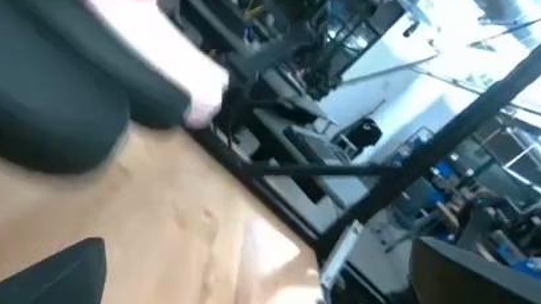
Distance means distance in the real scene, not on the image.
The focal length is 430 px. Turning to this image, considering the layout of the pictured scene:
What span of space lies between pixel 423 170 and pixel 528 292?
2.598ft

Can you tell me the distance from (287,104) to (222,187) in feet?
1.933

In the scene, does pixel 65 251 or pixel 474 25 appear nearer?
pixel 65 251

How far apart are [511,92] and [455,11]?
3.813 m

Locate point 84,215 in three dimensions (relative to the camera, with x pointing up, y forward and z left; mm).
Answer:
(-64, 410, 187)

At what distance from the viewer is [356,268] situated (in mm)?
942

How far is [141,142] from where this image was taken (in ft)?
2.103

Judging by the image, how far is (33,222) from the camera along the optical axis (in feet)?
1.156

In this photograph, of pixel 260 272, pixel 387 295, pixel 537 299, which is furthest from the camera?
pixel 387 295

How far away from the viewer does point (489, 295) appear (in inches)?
3.27

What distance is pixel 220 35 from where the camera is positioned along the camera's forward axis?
50.39 inches

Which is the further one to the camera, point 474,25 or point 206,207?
point 474,25

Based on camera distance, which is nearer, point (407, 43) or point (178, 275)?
point (178, 275)

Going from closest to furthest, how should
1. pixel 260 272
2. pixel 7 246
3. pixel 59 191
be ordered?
pixel 7 246, pixel 59 191, pixel 260 272

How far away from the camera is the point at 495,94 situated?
2.546 feet

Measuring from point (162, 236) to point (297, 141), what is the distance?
2.485 feet

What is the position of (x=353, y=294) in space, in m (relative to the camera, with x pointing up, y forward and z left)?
(-0.303, 0.915, -0.174)

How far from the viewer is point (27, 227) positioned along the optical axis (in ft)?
1.122

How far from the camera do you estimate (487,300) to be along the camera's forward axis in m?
0.084

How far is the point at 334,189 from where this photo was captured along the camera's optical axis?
1.113 metres

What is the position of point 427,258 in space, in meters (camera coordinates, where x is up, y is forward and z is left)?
(-0.025, 0.103, -0.036)

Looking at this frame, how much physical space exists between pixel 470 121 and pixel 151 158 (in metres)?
0.556

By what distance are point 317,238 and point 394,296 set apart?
235mm
